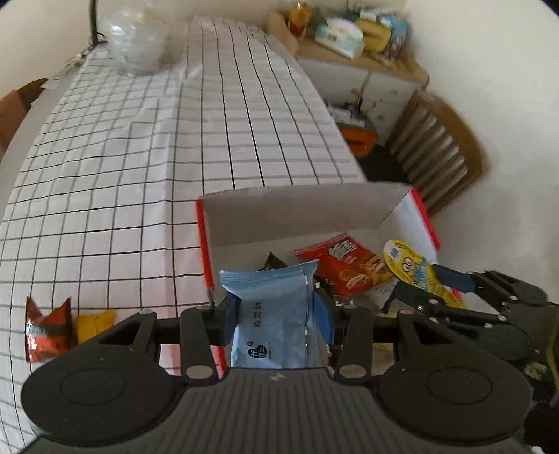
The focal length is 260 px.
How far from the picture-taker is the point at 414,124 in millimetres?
898

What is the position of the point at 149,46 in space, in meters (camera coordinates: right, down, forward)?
(-0.301, -0.445, 0.446)

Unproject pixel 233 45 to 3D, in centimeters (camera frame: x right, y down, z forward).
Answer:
(-12.9, -56.7, 63.0)

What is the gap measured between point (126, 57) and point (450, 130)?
104.0 centimetres

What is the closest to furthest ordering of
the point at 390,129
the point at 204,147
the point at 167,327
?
the point at 167,327 → the point at 204,147 → the point at 390,129

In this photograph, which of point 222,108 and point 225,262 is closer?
point 225,262

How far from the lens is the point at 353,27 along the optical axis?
0.648 meters

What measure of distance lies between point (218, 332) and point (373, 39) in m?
1.109

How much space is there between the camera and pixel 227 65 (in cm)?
58.1

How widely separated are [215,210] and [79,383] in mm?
233

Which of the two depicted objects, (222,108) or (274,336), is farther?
(222,108)

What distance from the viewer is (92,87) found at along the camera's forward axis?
1.539 feet

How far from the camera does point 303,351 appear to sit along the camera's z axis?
134mm

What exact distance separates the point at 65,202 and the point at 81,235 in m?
0.082

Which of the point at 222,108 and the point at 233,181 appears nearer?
the point at 233,181

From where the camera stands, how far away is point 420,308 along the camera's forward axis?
0.186 m

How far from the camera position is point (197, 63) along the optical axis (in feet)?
1.849

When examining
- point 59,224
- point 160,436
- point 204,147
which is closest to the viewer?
point 160,436

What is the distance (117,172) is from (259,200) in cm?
26.7

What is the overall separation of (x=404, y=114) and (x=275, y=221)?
940mm

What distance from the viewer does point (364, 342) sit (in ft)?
0.239

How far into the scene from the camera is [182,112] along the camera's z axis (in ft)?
1.479

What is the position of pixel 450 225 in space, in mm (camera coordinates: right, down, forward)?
(695, -34, 881)
